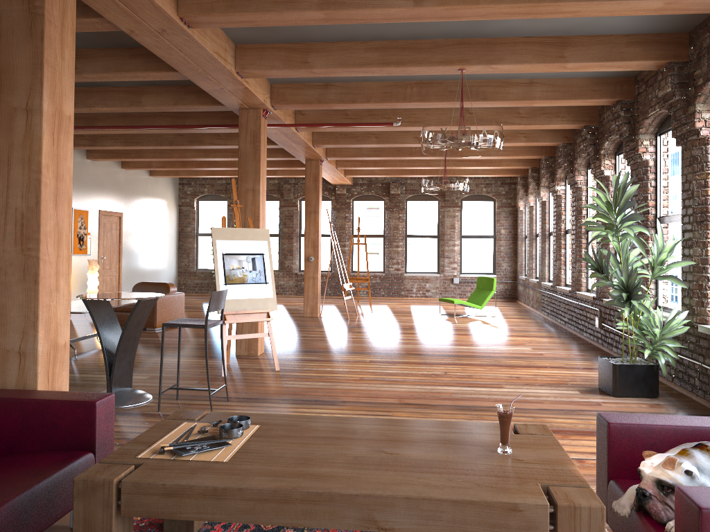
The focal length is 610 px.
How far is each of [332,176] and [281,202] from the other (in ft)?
8.64

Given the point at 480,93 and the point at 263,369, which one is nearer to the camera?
the point at 263,369

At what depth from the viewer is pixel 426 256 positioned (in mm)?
16724

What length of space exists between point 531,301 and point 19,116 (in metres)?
12.4

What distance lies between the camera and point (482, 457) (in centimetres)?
234

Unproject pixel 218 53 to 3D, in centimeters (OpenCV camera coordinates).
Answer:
(-126, -171, 569)

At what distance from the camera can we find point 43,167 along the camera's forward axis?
3.26 meters

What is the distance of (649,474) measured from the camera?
2215 mm

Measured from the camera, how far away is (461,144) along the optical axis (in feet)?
18.6

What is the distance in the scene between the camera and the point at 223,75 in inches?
245

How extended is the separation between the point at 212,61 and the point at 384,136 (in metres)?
5.04

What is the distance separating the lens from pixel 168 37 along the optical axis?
509cm

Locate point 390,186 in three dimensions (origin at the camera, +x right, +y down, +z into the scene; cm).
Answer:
(96, -137, 1648)

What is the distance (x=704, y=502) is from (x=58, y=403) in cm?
273

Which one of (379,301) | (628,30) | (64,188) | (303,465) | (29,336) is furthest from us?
(379,301)

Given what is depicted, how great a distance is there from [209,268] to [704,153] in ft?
45.8

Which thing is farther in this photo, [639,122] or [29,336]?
[639,122]

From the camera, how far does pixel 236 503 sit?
2029 millimetres

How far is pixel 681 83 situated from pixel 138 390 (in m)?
5.68

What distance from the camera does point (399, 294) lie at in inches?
654

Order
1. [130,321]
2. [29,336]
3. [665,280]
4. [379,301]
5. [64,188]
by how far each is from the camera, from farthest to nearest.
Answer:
[379,301] → [665,280] → [130,321] → [64,188] → [29,336]

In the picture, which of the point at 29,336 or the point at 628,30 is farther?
the point at 628,30

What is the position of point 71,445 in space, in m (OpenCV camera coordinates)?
(-1.37, 1.00, 2.96)
